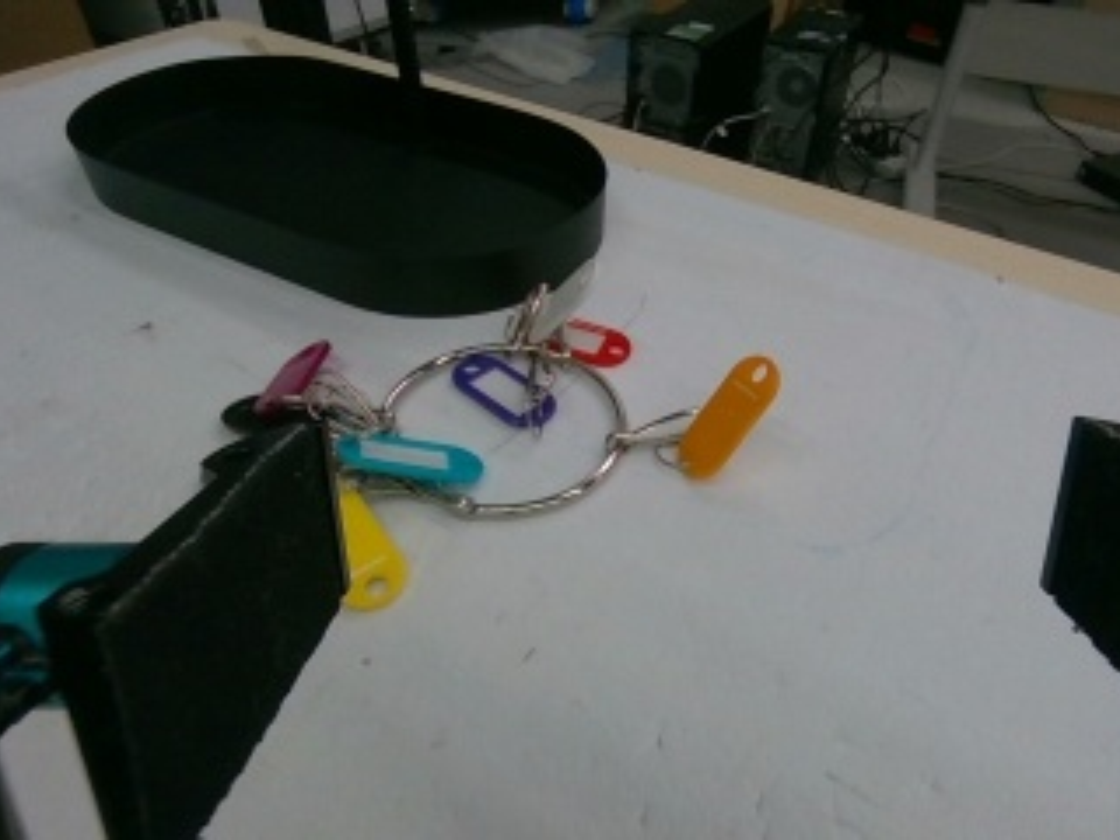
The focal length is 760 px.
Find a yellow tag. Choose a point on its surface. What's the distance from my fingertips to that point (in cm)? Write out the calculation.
Where the fingertips would meet: at (672, 463), depth ≈ 11.2 cm
Yellow tag: at (372, 554), depth ≈ 22.7 cm
Ahead = object depth − fingertip depth = 22.7 − 11.2 = 11.5 cm
Right of the fingertips ≈ -8.0 cm
Down from the fingertips ≈ 3.4 cm
Straight-line distance = √(ahead² + right² + down²) = √(11.5² + (-8.0)² + 3.4²) = 14.4 cm
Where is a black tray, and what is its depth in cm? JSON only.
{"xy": [407, 197], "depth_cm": 39.8}
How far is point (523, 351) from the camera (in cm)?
30.4
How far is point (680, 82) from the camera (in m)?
1.56
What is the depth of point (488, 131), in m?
0.42
